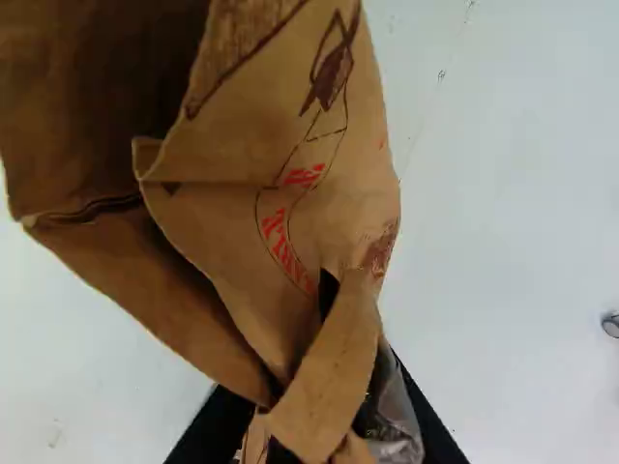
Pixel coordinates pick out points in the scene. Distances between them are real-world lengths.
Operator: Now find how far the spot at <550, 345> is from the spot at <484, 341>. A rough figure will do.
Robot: 22 cm
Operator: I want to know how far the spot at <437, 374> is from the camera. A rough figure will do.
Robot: 72 cm
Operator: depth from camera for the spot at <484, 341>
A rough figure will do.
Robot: 71 cm
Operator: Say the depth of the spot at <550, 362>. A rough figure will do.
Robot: 71 cm
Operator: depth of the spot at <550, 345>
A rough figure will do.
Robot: 70 cm
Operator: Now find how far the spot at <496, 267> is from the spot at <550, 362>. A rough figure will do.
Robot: 37 cm
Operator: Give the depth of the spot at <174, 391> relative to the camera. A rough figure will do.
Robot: 74 cm
